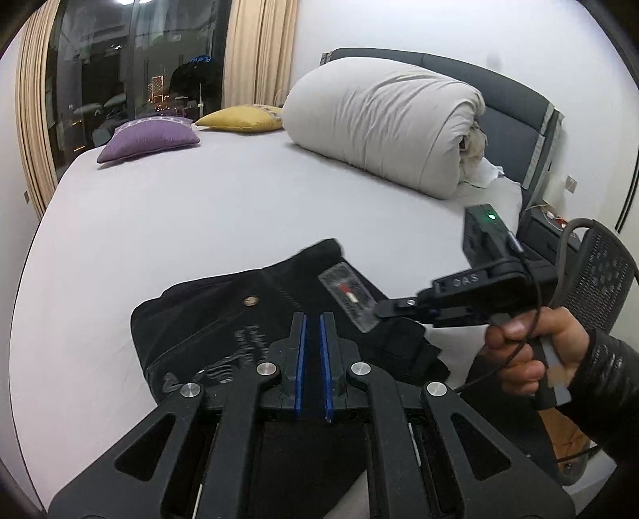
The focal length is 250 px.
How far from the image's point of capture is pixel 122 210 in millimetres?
407

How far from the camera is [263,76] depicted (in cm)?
229.9

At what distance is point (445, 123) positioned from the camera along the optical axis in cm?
53.2

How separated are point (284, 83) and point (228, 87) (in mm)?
765

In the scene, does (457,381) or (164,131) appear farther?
(164,131)

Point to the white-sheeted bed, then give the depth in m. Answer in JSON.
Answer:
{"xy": [200, 208], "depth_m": 0.440}

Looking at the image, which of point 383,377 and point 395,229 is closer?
point 383,377

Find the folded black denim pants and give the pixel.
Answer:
[224,319]

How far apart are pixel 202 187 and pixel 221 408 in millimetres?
558

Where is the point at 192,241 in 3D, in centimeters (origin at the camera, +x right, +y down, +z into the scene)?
(-19.9, -3.6, 35.9)

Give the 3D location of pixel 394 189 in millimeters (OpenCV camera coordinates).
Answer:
(218, -208, 642)

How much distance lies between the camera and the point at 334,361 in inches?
3.29

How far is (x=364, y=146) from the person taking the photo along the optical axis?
689 millimetres

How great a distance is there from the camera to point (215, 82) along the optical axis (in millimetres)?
2012

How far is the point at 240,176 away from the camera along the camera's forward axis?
1.909 feet

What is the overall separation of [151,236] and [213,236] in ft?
0.392

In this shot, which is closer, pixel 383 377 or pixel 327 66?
pixel 383 377

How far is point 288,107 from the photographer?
779 millimetres

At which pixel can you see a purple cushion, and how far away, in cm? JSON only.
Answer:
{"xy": [150, 138], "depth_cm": 70.6}

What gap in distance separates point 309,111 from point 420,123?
1.218 ft
